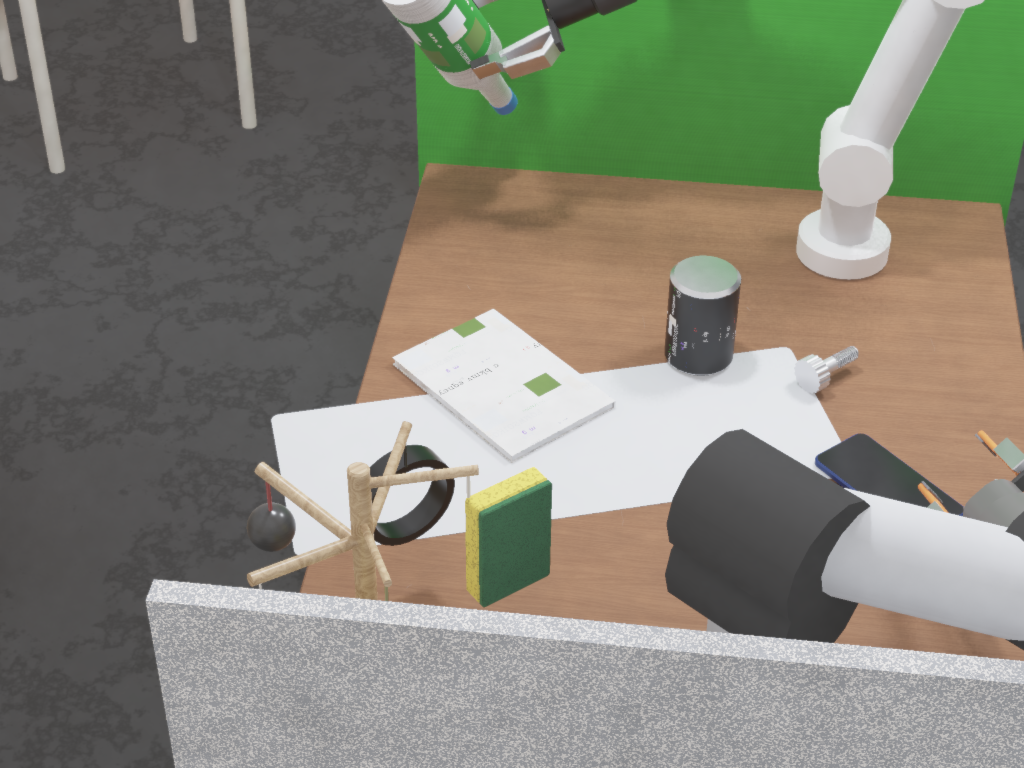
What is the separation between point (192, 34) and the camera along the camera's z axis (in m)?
3.772

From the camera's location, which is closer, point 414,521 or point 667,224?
point 414,521

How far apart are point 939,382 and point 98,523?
4.309 feet

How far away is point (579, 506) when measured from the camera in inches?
69.43

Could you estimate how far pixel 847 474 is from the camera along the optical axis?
5.871 feet

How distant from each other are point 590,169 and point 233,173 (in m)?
1.331

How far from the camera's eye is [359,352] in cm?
297.5

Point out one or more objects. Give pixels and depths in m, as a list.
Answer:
- bolt (820, 369): 1.878 m
- bottle (455, 44): 1.938 m

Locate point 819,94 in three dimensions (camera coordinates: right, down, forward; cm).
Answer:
(36.1, -34.0, 211.8)

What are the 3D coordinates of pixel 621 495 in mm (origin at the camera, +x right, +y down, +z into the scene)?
(108, 110, 1776)

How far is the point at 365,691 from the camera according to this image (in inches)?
48.94

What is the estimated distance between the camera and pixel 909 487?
1.775m

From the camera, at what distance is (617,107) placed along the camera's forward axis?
7.093ft

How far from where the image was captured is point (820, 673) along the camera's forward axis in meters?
1.176

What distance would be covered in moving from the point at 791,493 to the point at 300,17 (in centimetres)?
273.7

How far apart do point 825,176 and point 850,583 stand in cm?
72.3

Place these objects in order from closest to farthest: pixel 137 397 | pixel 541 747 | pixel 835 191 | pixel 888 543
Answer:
pixel 541 747
pixel 888 543
pixel 835 191
pixel 137 397
